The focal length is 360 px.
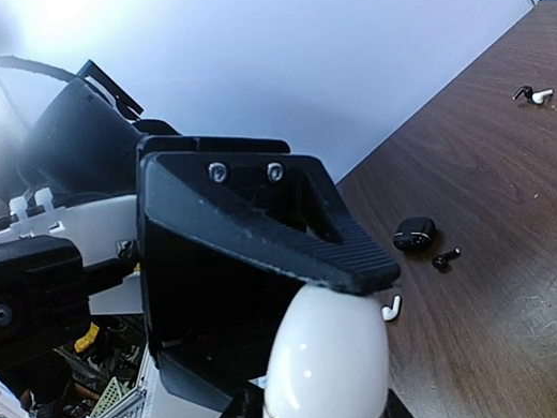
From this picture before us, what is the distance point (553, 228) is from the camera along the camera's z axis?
27.5 cm

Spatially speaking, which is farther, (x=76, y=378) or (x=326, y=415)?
(x=76, y=378)

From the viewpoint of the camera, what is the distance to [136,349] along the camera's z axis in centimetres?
326.8

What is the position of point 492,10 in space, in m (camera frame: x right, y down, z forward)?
(0.439, -0.423, 0.591)

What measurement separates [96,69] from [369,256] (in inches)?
17.76

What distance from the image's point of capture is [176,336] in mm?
133

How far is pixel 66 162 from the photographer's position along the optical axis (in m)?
0.16

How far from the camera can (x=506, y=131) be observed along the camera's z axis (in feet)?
1.34

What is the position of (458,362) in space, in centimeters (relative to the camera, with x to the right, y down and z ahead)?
(15.7, 13.6, 27.3)

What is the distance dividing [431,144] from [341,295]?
52.4cm

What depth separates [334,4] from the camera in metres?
0.59

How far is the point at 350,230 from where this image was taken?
3.47 inches

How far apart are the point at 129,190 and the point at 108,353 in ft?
11.43

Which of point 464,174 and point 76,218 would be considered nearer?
point 76,218

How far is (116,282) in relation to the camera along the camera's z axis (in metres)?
0.13

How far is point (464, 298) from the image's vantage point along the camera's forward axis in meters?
0.31

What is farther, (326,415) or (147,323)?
(147,323)

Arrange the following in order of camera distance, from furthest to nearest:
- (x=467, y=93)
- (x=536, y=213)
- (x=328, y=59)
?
(x=328, y=59)
(x=467, y=93)
(x=536, y=213)

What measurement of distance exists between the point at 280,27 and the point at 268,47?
0.04 m

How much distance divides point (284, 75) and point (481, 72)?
0.36 metres

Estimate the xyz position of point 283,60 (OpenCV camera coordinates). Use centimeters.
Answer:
(0.6, -27.3, 63.4)

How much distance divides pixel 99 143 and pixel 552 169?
412 mm

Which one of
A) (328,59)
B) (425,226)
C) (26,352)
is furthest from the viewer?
(328,59)
